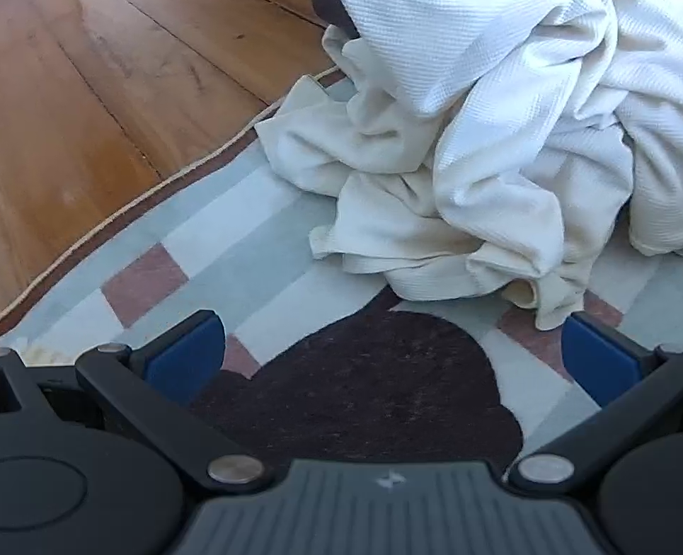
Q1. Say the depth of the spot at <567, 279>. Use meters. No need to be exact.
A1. 0.33

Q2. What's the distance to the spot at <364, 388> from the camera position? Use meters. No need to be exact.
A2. 0.33

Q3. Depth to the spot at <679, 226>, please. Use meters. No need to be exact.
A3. 0.33

